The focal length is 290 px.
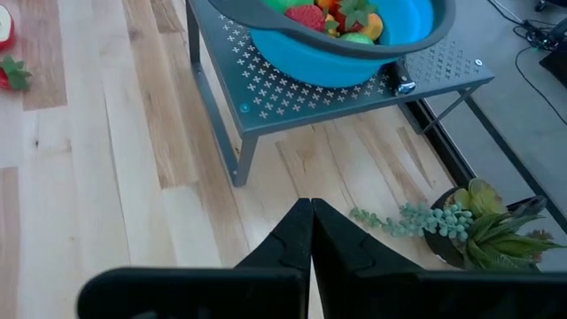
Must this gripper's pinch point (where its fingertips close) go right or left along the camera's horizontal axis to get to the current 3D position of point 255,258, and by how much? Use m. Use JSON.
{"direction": "left", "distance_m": 0.017}

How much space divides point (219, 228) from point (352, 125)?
0.824ft

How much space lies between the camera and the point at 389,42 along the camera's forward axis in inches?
11.59

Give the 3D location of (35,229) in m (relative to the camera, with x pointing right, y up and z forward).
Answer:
(-0.256, -0.072, 0.294)

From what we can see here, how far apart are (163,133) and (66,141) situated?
0.358ft

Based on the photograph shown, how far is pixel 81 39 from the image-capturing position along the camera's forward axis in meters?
0.415

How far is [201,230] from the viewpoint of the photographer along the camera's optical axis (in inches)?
12.90

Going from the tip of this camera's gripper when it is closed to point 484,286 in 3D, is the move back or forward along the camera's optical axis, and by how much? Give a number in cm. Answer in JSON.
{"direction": "back", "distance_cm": 7.4}

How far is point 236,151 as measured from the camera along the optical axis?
0.383 meters

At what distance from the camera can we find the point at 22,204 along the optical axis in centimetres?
30.2

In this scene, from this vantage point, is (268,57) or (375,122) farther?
(375,122)

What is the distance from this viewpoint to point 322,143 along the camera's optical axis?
0.419 metres

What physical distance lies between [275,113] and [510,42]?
2901mm

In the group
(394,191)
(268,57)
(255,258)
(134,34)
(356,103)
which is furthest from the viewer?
(134,34)

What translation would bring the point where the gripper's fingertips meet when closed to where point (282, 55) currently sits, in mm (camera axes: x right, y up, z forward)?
(-12, 106, 130)

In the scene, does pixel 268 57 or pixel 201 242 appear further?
pixel 201 242

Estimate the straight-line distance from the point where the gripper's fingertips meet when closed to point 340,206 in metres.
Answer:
0.279

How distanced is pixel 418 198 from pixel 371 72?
22.8 cm

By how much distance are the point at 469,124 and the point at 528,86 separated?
0.779 meters

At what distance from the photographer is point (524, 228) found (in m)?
0.348

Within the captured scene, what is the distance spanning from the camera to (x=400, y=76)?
0.291m

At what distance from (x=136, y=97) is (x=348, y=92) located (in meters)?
0.286

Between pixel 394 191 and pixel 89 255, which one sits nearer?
pixel 89 255

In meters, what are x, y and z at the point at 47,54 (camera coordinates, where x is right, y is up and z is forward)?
(-0.326, 0.146, 0.392)

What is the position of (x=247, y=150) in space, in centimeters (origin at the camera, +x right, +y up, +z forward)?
(-3.5, 1.0, 27.6)

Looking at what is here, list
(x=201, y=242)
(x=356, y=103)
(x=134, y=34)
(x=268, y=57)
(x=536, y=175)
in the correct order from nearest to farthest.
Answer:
1. (x=268, y=57)
2. (x=356, y=103)
3. (x=201, y=242)
4. (x=134, y=34)
5. (x=536, y=175)

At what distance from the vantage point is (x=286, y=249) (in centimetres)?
6.6
